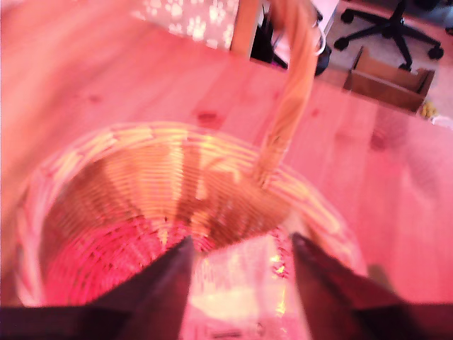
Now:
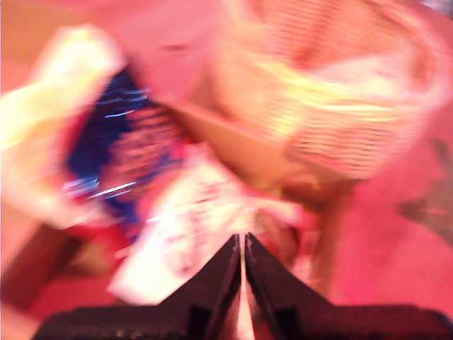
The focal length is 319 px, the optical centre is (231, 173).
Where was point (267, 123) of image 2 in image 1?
out of view
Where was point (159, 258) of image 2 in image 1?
out of view
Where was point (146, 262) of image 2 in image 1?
out of view
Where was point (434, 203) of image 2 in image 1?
out of view
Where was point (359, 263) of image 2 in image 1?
out of view
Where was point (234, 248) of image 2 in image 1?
on the gripper
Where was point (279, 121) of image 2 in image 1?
out of view
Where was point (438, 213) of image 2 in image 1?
out of view
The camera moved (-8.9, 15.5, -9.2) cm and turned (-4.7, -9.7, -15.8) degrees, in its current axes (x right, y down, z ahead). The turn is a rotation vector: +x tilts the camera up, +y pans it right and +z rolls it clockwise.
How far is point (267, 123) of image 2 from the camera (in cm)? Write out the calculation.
Match in image 1: out of view, so can't triangulate
Estimated depth ≈ 28.2 cm
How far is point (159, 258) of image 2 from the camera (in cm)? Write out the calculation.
Match in image 1: out of view, so can't triangulate
Estimated depth ≈ 21.1 cm
